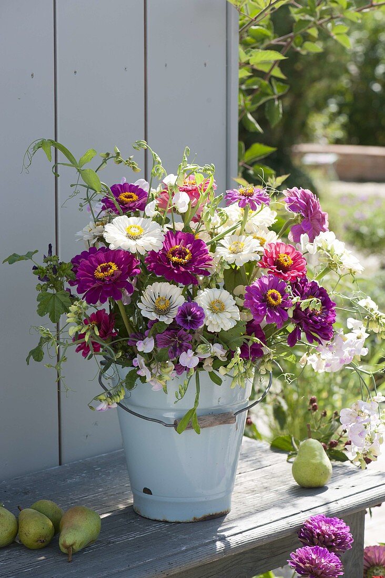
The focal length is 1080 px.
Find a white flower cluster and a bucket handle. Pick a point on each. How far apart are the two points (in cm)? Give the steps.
White flower cluster: at (338, 349), depth ≈ 159.3 cm
Bucket handle: at (201, 420), depth ≈ 159.3 cm
Gap in the image plane ≈ 22.8 cm
Depth gap = 159.3 - 159.3 = 0.0 cm
Straight-line distance = √(gap in the image plane² + depth gap²) = √(22.8² + 0.0²) = 22.8 cm
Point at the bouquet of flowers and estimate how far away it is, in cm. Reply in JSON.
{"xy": [200, 281], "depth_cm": 157.5}
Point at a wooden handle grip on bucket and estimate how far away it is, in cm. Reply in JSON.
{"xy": [211, 420], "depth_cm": 160.1}
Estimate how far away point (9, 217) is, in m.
1.77
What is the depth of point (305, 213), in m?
1.60
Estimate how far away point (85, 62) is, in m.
1.85
